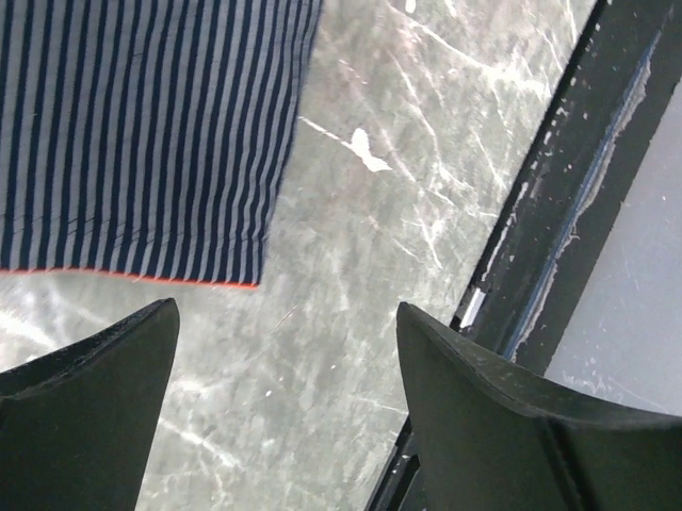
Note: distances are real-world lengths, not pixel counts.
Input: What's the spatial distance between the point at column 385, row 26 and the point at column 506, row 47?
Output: Around 9 centimeters.
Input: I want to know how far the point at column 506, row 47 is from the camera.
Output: Around 30 centimeters.
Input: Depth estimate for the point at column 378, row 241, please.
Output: Around 28 centimeters.
